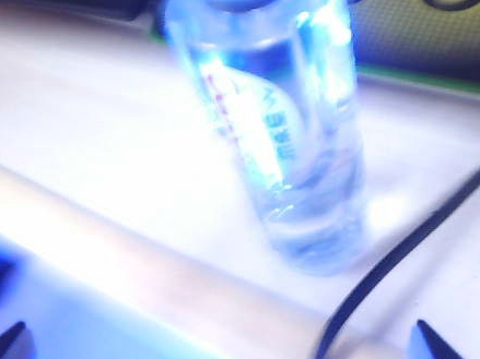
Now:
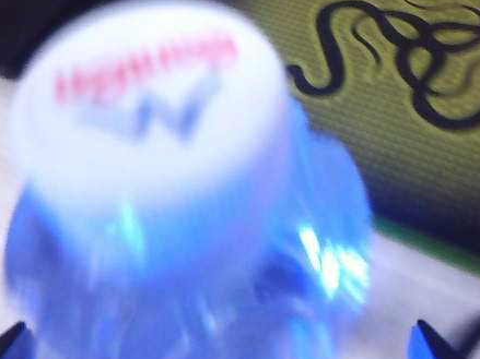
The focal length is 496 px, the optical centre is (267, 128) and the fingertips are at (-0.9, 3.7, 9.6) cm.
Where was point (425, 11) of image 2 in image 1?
out of view
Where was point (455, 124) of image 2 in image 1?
[454, 7]
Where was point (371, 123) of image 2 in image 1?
[389, 14]
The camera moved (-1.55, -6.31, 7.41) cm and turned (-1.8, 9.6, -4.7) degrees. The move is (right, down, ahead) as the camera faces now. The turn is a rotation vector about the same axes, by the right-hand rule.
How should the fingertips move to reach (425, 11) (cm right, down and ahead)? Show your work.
Match in image 1: out of view, so can't triangulate
Depth ≈ 23.1 cm
Right of the camera = (x - centre x) · depth / focal length = (425 - 267) · 23.1 / 496 = 7.4 cm
Down from the camera = (y - centre y) · depth / focal length = (11 - 128) · 23.1 / 496 = -5.4 cm
Offset = (right, down, depth) - fingertips = (7.4, -5.4, 23.1) - (-0.9, 3.7, 9.6) = (8.3, -9.1, 13.5) cm
Is that point where the fingertips would close? no
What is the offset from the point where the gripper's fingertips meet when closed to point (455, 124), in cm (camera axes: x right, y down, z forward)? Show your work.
Match in image 1: (454, 7)
Lens distortion: small
Without the rotation = (454, 7) rotated by (1.8, -9.6, 4.7) degrees = (374, 8)
Parallax in y = 8 - 124 = -116 px
Pixels from centre = 8 - 128 = -120 px
Depth = (focal length · move down - pixels from centre · move ahead) / parallax = (496 · (-6.31) - (-120) · 7.41) / (-116) = (-3129.76 - (-889.2)) / (-116) = -2240.56 / (-116) = 19.3 cm
Right of the camera = (x - centre x) · depth / focal length = (455 - 267) · 19.3 / 496 = 7.3 cm
Down from the camera = (y - centre y) · depth / focal length = (124 - 128) · 19.3 / 496 = -0.2 cm
Offset = (right, down, depth) - fingertips = (7.3, -0.2, 19.3) - (-0.9, 3.7, 9.6) = (8.2, -3.9, 9.7) cm
Is that point where the fingertips would close? no
